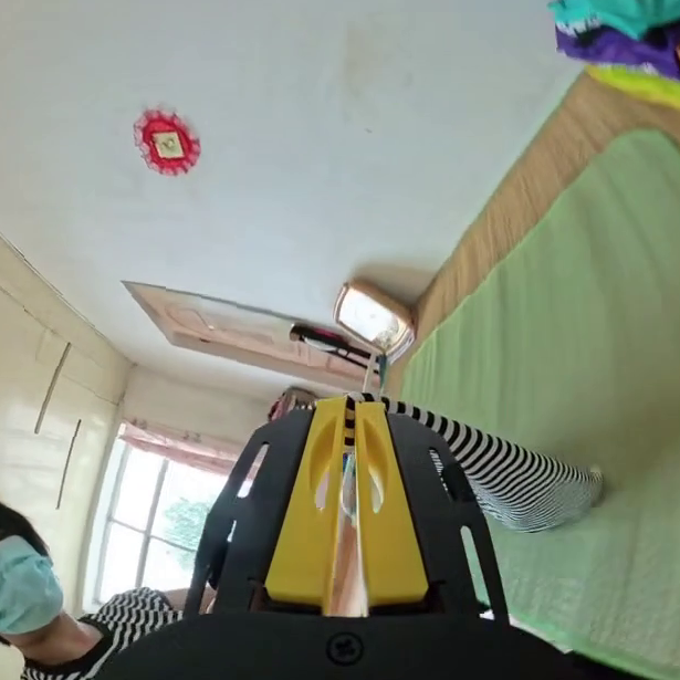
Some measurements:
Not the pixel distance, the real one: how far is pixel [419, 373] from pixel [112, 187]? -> Around 1.80 m
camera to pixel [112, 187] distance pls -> Around 1.27 m
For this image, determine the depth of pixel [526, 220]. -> Around 0.77 m
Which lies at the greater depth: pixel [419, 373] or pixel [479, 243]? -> Pixel [419, 373]
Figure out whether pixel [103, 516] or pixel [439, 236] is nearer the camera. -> Pixel [439, 236]
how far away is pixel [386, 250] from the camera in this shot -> Around 1.44 m
